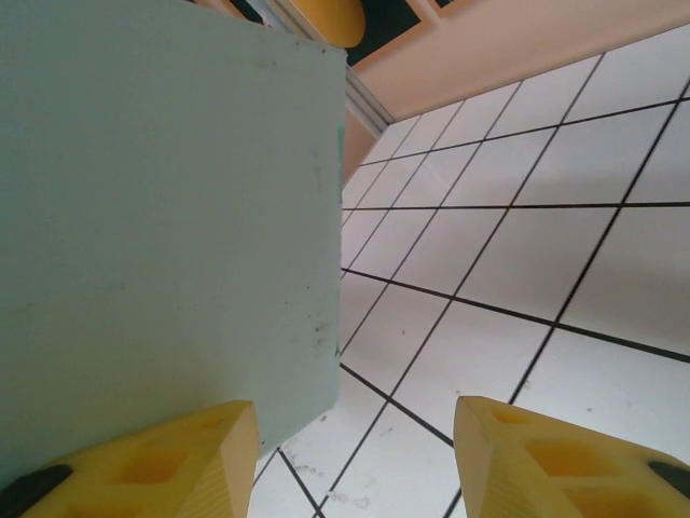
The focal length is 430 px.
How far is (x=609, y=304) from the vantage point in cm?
25.7

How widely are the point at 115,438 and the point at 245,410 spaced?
0.075 feet

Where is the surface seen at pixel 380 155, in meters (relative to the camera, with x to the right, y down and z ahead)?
(0.059, -0.180, 0.714)

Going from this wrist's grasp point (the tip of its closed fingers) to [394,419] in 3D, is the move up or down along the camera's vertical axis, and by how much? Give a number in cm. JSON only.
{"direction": "down", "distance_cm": 8.6}

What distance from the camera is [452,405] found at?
0.297m

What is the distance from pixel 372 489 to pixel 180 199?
284 millimetres

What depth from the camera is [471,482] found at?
0.082 meters

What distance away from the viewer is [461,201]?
17.56 inches

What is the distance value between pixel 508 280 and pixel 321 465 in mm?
215

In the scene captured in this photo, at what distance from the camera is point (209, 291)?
9.2 centimetres

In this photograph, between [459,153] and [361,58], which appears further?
[361,58]

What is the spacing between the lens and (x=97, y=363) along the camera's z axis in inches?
3.00

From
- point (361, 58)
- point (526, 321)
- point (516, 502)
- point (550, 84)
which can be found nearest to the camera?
point (516, 502)

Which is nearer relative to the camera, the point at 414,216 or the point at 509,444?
the point at 509,444

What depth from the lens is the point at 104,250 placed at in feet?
0.244

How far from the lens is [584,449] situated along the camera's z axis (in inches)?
2.69

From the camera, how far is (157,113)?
7.6 cm

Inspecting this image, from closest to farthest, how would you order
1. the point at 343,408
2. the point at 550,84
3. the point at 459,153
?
the point at 343,408 < the point at 550,84 < the point at 459,153

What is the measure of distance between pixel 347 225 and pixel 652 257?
16.59 inches

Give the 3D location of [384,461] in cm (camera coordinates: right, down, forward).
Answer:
(2.9, 14.4, 30.9)

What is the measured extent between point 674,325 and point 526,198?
177mm

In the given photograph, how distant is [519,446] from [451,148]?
0.515 m

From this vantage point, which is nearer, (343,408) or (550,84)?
(343,408)

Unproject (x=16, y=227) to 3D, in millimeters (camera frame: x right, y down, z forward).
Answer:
(-50, -6, 64)

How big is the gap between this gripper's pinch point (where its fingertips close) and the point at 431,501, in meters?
0.210

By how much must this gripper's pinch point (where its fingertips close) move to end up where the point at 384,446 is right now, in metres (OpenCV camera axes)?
(0.028, 0.103, 0.225)

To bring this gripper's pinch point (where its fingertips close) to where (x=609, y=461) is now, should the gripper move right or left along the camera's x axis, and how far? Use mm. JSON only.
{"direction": "right", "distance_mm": 38}
